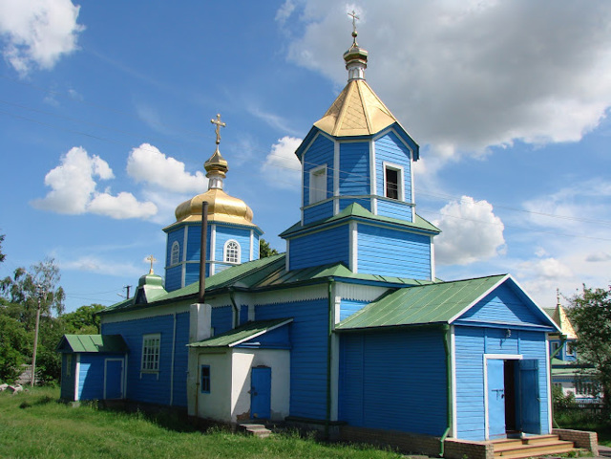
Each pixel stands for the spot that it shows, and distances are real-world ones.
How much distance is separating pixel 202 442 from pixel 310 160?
9071 millimetres

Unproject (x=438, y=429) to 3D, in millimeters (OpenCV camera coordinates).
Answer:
(2826, 4244, 12344)

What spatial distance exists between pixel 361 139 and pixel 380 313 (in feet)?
17.8

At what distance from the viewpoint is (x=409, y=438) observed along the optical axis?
1280 centimetres

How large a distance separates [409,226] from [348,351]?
4316 millimetres

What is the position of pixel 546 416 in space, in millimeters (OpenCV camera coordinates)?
(5824, 4510, 14055)

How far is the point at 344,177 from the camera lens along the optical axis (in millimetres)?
17172

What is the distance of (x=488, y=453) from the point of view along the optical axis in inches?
443

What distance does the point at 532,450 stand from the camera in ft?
42.1

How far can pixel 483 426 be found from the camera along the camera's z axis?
1269cm

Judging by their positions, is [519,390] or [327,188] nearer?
[519,390]

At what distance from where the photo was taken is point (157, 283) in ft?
85.6

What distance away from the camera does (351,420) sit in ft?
47.5

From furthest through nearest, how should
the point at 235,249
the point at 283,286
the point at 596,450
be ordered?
the point at 235,249, the point at 283,286, the point at 596,450

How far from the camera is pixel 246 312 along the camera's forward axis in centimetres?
1800

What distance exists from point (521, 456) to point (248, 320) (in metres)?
8.68

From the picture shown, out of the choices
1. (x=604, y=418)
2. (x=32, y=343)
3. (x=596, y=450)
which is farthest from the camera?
(x=32, y=343)

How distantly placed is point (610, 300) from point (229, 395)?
13.8 meters

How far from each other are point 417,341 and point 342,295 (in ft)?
9.02

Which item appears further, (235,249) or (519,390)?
(235,249)

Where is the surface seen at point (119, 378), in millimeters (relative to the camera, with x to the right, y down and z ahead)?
(-7691, 6149, 24094)

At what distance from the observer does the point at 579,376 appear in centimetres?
2403

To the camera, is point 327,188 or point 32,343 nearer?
point 327,188
